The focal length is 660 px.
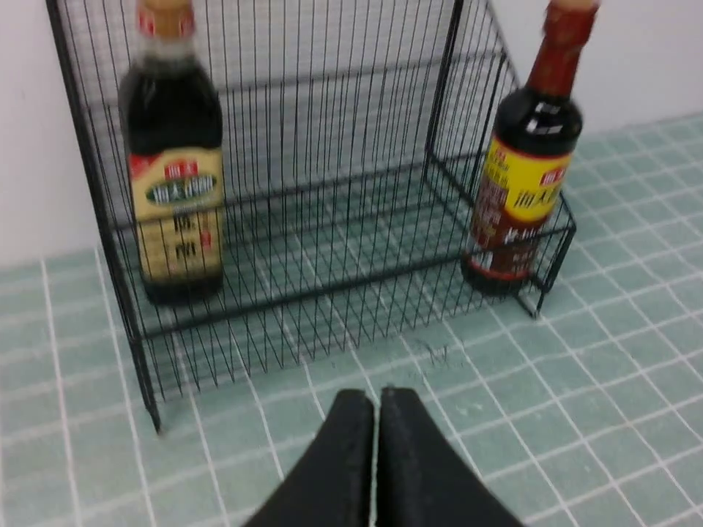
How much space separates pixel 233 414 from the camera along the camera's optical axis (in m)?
0.534

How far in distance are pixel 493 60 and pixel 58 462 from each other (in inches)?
22.22

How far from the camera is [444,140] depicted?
0.766 meters

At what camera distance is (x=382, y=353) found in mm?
590

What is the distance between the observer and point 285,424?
1.742ft

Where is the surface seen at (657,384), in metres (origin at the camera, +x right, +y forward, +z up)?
(0.276, 0.591, -0.109)

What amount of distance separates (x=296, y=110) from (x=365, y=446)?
0.591 metres

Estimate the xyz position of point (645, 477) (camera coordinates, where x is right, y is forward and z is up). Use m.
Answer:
(0.234, 0.522, -0.171)

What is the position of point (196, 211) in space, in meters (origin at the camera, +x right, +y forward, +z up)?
(-0.118, 0.507, 0.039)

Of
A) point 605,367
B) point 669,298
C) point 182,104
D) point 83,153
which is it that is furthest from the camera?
point 669,298

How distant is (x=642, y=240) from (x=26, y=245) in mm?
638

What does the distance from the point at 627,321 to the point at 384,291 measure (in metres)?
0.241

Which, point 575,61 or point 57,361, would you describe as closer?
point 575,61

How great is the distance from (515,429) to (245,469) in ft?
0.723

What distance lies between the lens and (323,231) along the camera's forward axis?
2.273 ft

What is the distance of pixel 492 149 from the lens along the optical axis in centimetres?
55.8

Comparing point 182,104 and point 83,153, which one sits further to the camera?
point 83,153

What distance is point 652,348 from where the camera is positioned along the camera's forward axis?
24.50 inches

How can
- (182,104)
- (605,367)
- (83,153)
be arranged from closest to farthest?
1. (182,104)
2. (83,153)
3. (605,367)

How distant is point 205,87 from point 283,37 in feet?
0.541

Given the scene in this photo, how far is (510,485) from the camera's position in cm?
50.5

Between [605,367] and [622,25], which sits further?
[622,25]

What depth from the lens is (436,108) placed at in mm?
720
